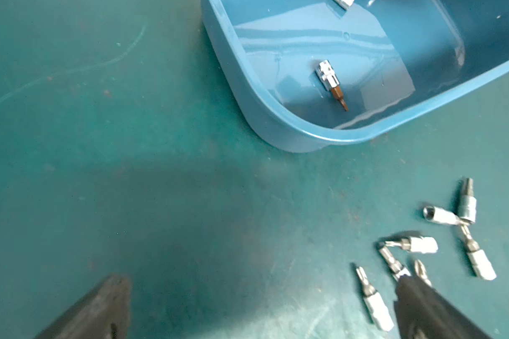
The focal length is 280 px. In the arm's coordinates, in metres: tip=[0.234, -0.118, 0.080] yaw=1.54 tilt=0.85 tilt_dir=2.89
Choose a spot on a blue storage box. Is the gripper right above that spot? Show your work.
Blue storage box: at (427, 36)
Spot straight below the gripper: (234, 274)
Error right in the picture ≈ 0.168 m
Error up in the picture ≈ 0.178 m
Picture right, in the arm's axes = (cos(yaw), sin(yaw)) = (cos(1.54), sin(1.54)) = (0.031, 1.000)
Picture up, in the arm's axes = (-sin(yaw), cos(yaw)) = (-1.000, 0.031)
Move = error right × picture right + error up × picture up = 0.168 × (0.031, 1.000) + 0.178 × (-1.000, 0.031) = (-0.173, 0.174) m
New position = tip + move = (0.234, -0.118) + (-0.173, 0.174) = (0.061, 0.056) m
Length of the move = √((-0.173)² + 0.174²) = 0.245 m
Lined up (within 0.02 m)? 0.245 ≥ 0.02, so no
